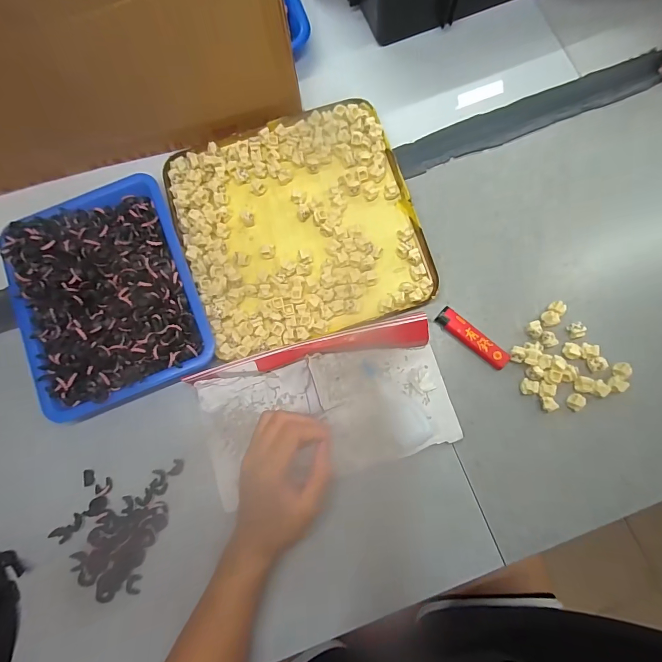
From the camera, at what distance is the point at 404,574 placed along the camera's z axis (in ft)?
1.123

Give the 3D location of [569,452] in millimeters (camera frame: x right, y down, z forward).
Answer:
(223, 114, 335)

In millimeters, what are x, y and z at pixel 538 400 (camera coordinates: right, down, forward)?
(199, 67, 343)

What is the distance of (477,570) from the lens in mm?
332

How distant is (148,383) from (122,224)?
0.166 metres

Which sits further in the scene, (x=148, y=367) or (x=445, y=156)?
(x=445, y=156)

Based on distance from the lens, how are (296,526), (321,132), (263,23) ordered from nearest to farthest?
1. (296,526)
2. (263,23)
3. (321,132)

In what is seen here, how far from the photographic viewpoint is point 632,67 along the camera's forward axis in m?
0.404

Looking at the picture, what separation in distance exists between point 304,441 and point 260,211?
0.246 meters

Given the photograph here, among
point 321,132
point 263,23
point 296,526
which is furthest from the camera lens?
point 321,132

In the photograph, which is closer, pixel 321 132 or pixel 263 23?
pixel 263 23

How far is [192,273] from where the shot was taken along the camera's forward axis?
14.24 inches

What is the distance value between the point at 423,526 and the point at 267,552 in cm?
15.7

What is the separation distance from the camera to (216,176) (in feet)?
1.266

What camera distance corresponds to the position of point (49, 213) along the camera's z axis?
1.203 feet

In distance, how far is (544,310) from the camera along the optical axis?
36.0 centimetres

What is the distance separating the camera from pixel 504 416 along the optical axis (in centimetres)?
35.3

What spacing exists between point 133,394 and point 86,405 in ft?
0.143

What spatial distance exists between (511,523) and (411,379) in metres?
0.160

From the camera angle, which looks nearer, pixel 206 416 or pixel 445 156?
pixel 206 416

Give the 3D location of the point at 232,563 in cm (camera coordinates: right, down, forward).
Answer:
(-7.9, 18.7, 28.8)

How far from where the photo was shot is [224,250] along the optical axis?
0.376 m

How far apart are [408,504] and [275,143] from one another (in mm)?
405
